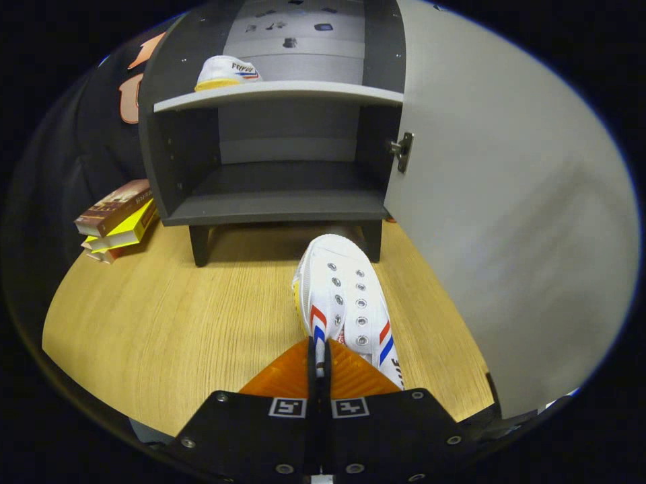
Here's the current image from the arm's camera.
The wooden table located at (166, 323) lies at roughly 0.24 metres from the camera.
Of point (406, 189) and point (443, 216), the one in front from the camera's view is point (443, 216).
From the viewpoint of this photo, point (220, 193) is 0.35 metres away.
